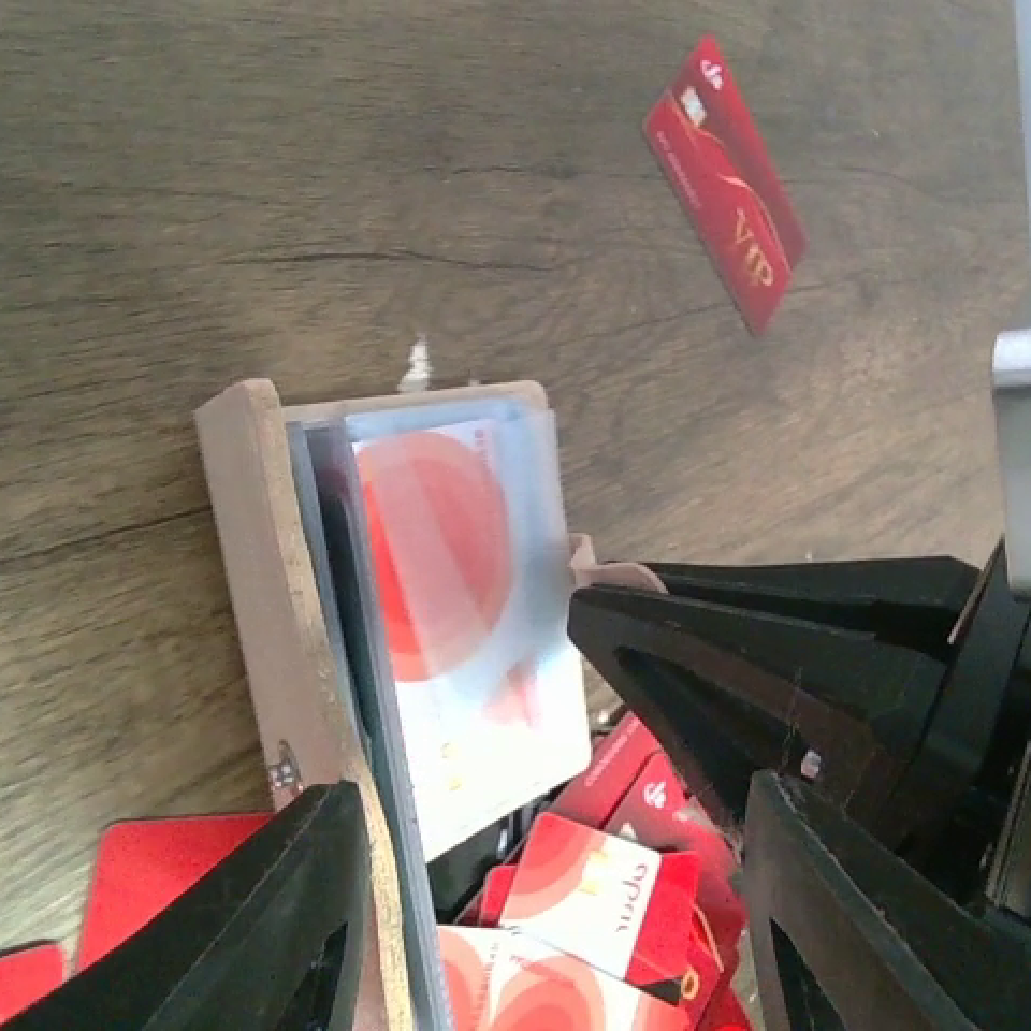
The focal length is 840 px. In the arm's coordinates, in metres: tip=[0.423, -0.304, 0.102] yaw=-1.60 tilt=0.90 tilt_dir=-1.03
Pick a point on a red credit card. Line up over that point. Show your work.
Red credit card: at (703, 134)
Spot straight below the gripper: (304, 744)
Offset right in the image ≈ 0.160 m
Offset up in the image ≈ 0.160 m
Image right, in the arm's axes = (cos(yaw), sin(yaw)) = (cos(-1.60), sin(-1.60)) = (-0.029, -1.000)
Image up, in the arm's axes = (-sin(yaw), cos(yaw)) = (1.000, -0.029)
Move = offset right * image right + offset up * image up = 0.160 * (-0.029, -1.000) + 0.160 * (1.000, -0.029) = (0.155, -0.165) m
New position = tip + move = (0.423, -0.304) + (0.155, -0.165) = (0.578, -0.469) m
Distance to move = sqrt(0.155^2 + (-0.165)^2) = 0.226 m
Lined up before moving (within 0.02 m)? 0.226 >= 0.02, so no
